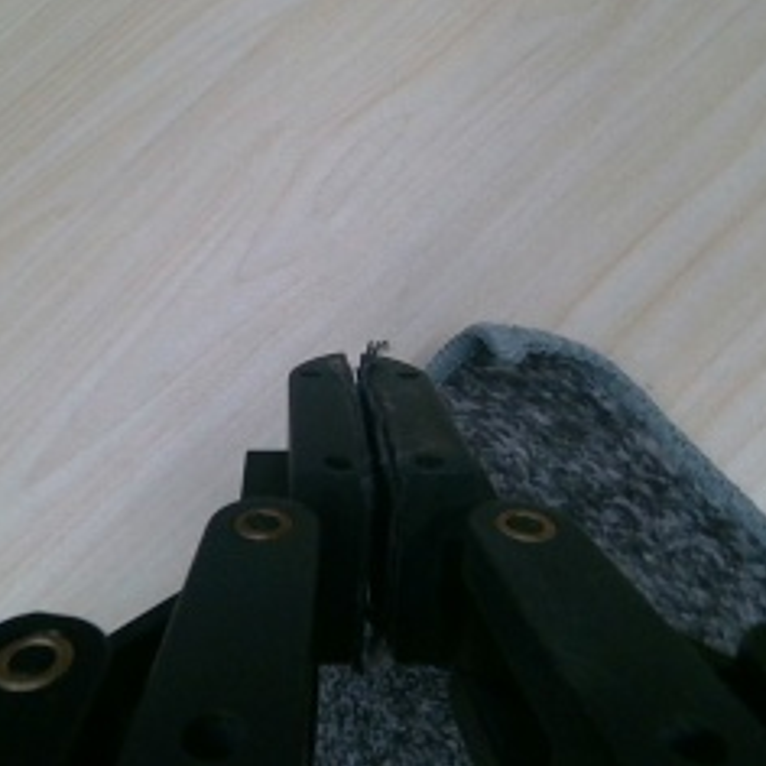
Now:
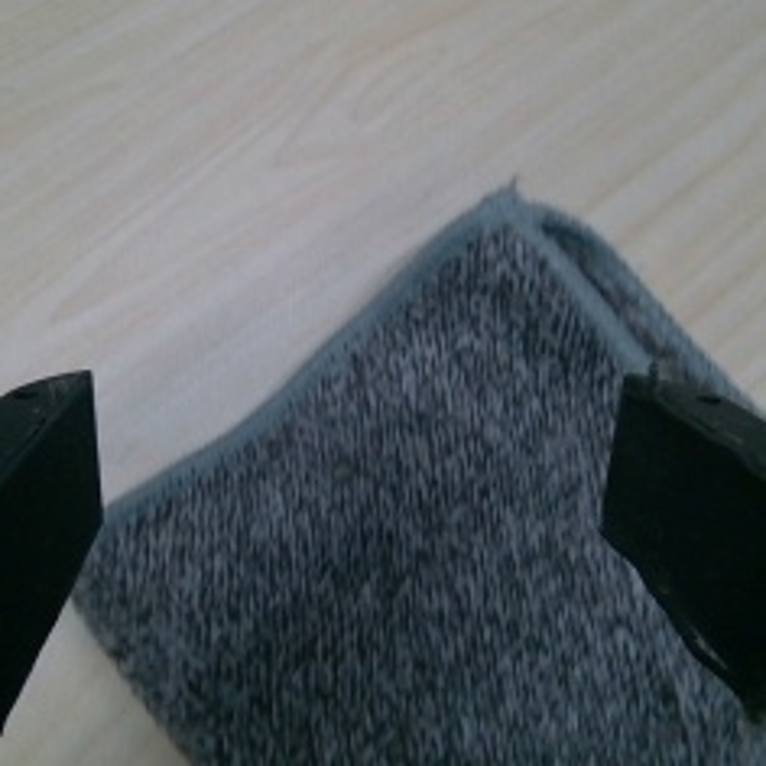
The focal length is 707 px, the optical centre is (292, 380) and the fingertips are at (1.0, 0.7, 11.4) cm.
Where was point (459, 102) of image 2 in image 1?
[430, 179]
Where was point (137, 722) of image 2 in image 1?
out of view
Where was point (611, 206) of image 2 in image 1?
[612, 286]
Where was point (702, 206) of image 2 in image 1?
[719, 274]
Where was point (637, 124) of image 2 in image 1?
[638, 180]
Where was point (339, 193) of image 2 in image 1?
[307, 305]
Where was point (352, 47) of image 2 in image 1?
[308, 128]
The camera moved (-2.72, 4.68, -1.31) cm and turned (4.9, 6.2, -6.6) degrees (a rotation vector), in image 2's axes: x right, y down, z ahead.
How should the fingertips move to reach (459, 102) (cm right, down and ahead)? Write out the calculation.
In image 1: (430, 179)
Lens distortion: small
Corrected for the turn = (430, 179) rotated by (-4.9, -6.2, 6.6) degrees = (368, 258)
Parallax in y = 258 - 102 = 156 px
Pixels from centre = 258 - 380 = -122 px
Depth = (focal length * move down - pixels from centre * move ahead) / parallax = (707 * 4.68 - (-122) * (-1.31)) / 156 = (3308.76 - 159.82) / 156 = 3148.94 / 156 = 20.2 cm
Right of the camera = (x - centre x) * depth / focal length = (459 - 292) * 20.2 / 707 = 4.8 cm
Down from the camera = (y - centre y) * depth / focal length = (102 - 380) * 20.2 / 707 = -7.9 cm
From the fingertips = (right, down, depth) - fingertips = (4.8, -7.9, 20.2) - (1.0, 0.7, 11.4) = (3.8, -8.6, 8.8) cm
If I closed now, would that point be between the fingertips? no
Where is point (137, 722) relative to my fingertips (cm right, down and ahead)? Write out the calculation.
In image 1: out of view, so can't triangulate
Depth by eye ~ 14.8 cm
Right of the camera = (x - centre x) * depth / focal length = (137 - 292) * 14.8 / 707 = -3.2 cm
Down from the camera = (y - centre y) * depth / focal length = (722 - 380) * 14.8 / 707 = 7.2 cm
From the fingertips = (right, down, depth) - fingertips = (-3.2, 7.2, 14.8) - (1.0, 0.7, 11.4) = (-4.2, 6.5, 3.4) cm
If I closed now, would that point be between the fingertips? no
